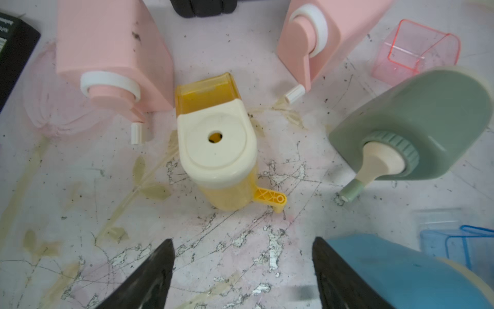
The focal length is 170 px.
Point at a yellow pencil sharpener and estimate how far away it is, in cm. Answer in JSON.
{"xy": [217, 135], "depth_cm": 10.7}
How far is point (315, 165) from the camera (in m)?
0.182
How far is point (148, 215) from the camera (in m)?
0.169
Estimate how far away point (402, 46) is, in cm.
20.5
